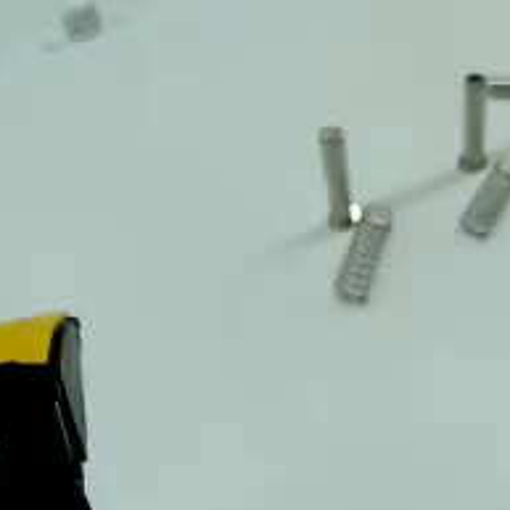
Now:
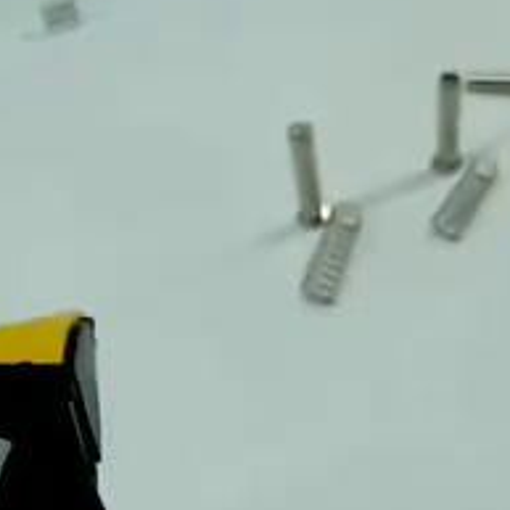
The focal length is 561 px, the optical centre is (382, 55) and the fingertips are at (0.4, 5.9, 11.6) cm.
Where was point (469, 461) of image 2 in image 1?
[497, 455]
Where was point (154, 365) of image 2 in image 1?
[183, 368]
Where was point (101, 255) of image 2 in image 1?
[123, 261]
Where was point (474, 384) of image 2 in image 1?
[503, 379]
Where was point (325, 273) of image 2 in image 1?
[357, 273]
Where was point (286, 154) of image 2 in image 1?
[317, 157]
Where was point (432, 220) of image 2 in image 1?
[460, 219]
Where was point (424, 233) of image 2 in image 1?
[453, 232]
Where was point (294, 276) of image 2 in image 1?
[326, 276]
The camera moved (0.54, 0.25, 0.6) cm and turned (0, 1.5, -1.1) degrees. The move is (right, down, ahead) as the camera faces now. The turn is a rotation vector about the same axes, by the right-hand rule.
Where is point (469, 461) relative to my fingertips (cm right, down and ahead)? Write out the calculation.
Match in image 1: (497, 455)
Lens distortion: too large to triangulate
Estimated depth ≈ 16.4 cm
Right of the camera ≈ 3.1 cm
Down from the camera ≈ 14.8 cm
From the fingertips = (right, down, depth) − fingertips = (3.1, 14.8, 16.4) − (0.4, 5.9, 11.6) = (2.7, 8.9, 4.8) cm
Between the fingers? no
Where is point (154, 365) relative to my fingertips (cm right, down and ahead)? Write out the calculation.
Match in image 1: (183, 368)
Lens distortion: too large to triangulate
Estimated depth ≈ 19.8 cm
Right of the camera ≈ -9.7 cm
Down from the camera ≈ 13.2 cm
From the fingertips = (right, down, depth) − fingertips = (-9.7, 13.2, 19.8) − (0.4, 5.9, 11.6) = (-10.1, 7.3, 8.2) cm
Between the fingers? no
